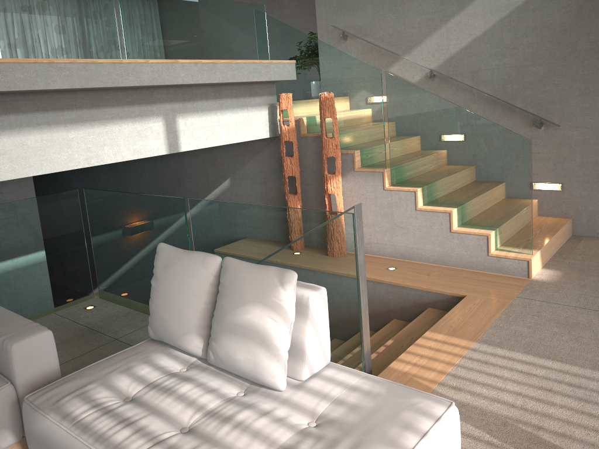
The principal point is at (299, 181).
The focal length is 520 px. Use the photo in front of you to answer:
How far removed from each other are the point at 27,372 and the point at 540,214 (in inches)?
191

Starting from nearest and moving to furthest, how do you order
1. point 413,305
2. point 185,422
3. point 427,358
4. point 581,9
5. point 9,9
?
1. point 185,422
2. point 427,358
3. point 9,9
4. point 413,305
5. point 581,9

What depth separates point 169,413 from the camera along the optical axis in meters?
2.05

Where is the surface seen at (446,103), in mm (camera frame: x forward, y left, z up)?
(4453, -1262, 667)

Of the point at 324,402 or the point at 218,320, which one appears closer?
the point at 324,402

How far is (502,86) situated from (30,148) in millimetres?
4455

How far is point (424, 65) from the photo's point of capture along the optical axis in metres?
5.91

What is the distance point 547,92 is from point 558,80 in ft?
0.48

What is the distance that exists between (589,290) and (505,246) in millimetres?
708

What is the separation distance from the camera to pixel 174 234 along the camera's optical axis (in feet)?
12.0

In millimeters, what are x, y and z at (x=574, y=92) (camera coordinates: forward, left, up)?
(5001, -2663, 856)

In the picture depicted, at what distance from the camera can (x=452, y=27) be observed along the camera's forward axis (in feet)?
18.5

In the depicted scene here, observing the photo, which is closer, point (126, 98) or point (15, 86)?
point (15, 86)

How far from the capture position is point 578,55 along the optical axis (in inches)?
194

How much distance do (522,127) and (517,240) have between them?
5.22 ft

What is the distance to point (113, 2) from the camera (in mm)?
3925

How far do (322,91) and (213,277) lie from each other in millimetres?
3164

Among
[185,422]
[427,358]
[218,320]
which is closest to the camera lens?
[185,422]

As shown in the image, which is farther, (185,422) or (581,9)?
(581,9)

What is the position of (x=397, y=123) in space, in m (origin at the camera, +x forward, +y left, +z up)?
(4.78, -0.91, 0.54)

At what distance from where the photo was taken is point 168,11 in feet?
14.1

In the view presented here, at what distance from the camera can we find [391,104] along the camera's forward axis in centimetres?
478

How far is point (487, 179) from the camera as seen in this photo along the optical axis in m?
4.34
